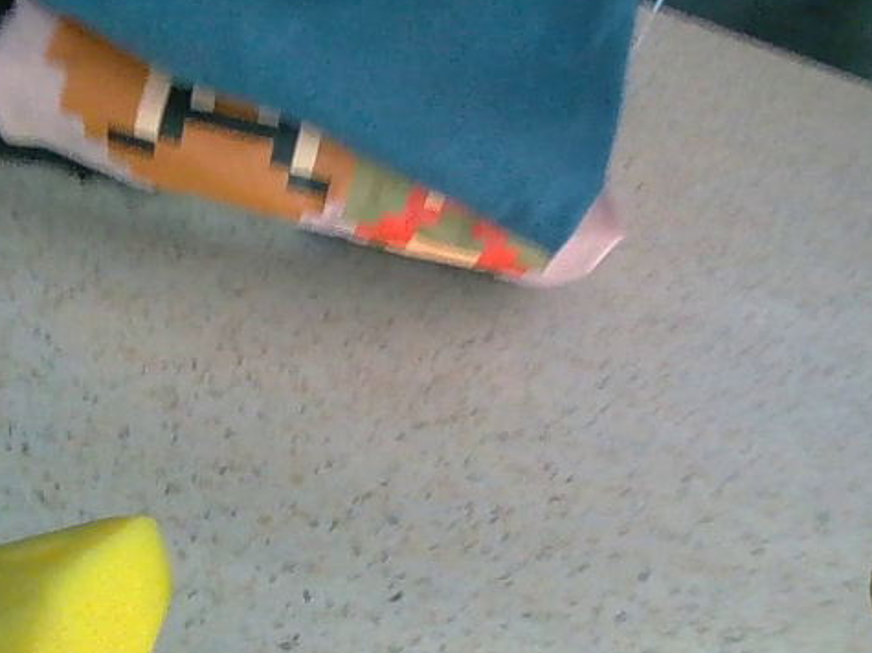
Ignoring left-right and up-down, how far ahead of the fingers along the approach axis is the blue cloth at (432, 10)? Answer in centimetres. Leave out the unit.
19.0
I need the approach-axis distance from the fingertips to the fabric at (57, 88). Answer in centimetres. Leave out the unit.
14.7
Give me the side offset to the fabric at (57, 88), measured from the fingertips. Answer in centimetres.
13.9 to the left
is the blue cloth at (432, 10) left of the jaws
(yes/no)
yes
In the wrist camera, up or down from the end effector centerline, how far is the blue cloth at (432, 10)? Answer in centimetres.
5.0 up
